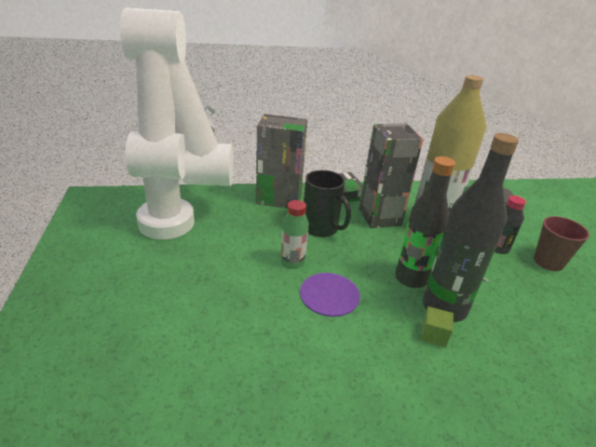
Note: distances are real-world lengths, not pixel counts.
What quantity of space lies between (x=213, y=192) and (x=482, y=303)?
592 millimetres

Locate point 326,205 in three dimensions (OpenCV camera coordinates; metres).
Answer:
(0.053, -0.034, 0.818)

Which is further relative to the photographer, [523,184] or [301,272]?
[523,184]

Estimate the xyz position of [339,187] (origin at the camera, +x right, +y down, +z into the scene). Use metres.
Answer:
(0.077, -0.067, 0.806)

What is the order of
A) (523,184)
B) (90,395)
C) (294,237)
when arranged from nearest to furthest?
(90,395) < (294,237) < (523,184)

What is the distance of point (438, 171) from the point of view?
0.65 metres

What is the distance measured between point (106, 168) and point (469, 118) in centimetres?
212.9

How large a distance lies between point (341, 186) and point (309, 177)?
0.07m

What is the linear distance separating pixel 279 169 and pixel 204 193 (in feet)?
0.64

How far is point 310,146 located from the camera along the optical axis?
2.79 meters

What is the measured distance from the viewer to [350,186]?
978mm

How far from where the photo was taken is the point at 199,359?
1.988 feet

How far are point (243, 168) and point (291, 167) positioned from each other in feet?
5.44

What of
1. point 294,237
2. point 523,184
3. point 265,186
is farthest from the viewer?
point 523,184

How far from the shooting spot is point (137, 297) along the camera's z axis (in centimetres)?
69.5

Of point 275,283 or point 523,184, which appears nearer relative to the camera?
point 275,283

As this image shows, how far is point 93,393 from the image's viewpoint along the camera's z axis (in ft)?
1.82

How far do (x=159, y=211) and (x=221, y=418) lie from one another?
40.9 centimetres

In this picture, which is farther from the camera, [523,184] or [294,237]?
[523,184]

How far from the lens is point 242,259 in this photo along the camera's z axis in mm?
790

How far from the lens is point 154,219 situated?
81.4cm

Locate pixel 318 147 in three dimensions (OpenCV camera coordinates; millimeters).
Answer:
(129, -487, 2790)

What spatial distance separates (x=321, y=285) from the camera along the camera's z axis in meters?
0.74
